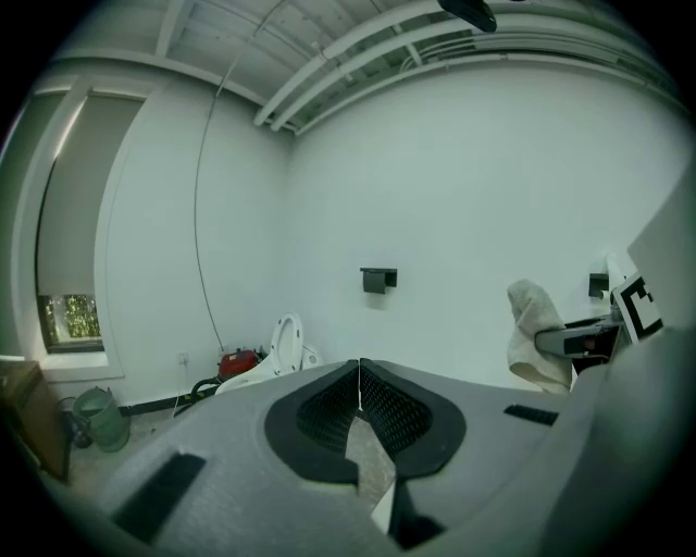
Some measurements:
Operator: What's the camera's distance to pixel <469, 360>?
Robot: Approx. 65.3 cm
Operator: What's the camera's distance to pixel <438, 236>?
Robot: Approx. 73.2 cm
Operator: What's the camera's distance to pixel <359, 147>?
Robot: Approx. 96.3 cm
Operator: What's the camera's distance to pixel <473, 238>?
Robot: Approx. 63.8 cm
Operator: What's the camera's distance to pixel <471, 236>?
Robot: Approx. 64.4 cm
